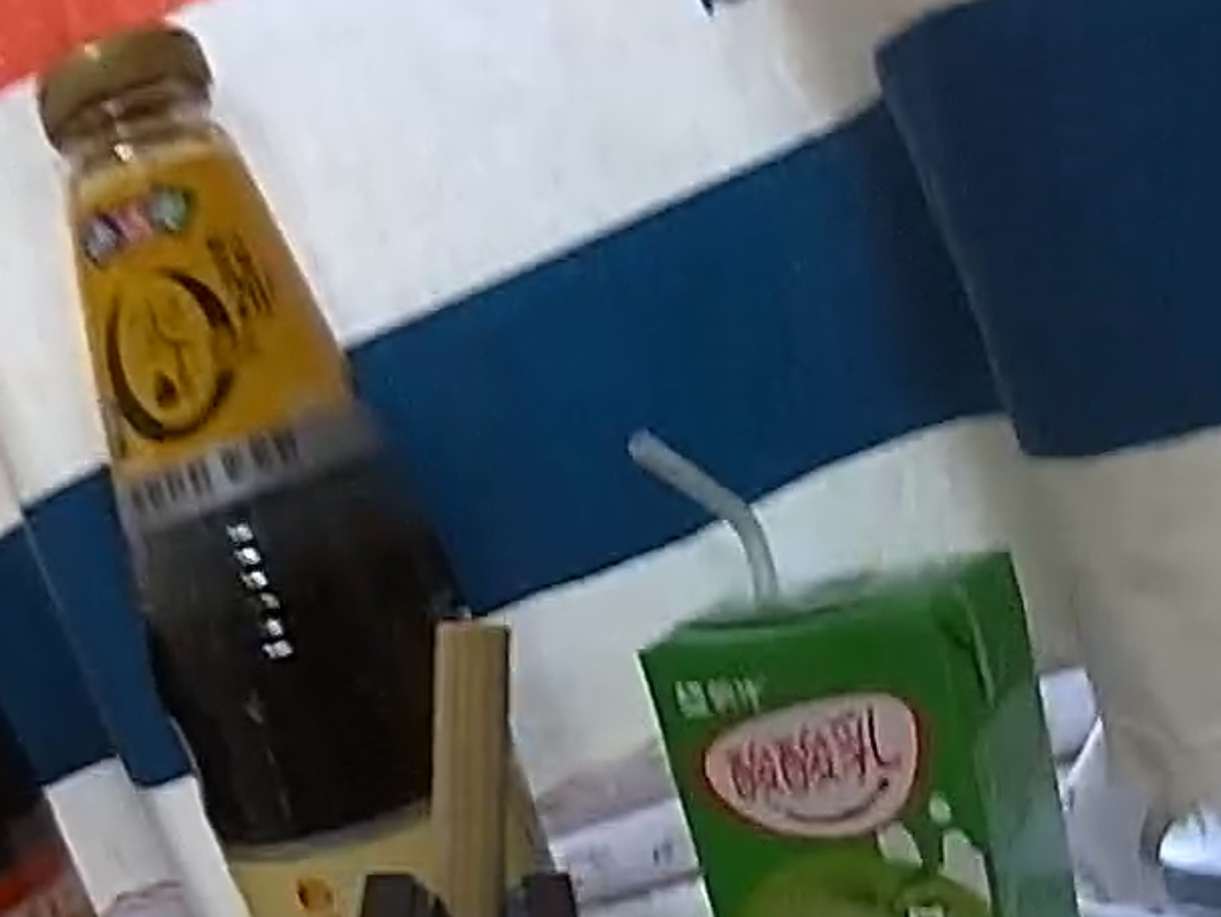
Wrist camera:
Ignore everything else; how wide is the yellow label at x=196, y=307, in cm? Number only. 3.8
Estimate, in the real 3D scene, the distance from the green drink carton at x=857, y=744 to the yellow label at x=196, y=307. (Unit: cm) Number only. 13.5
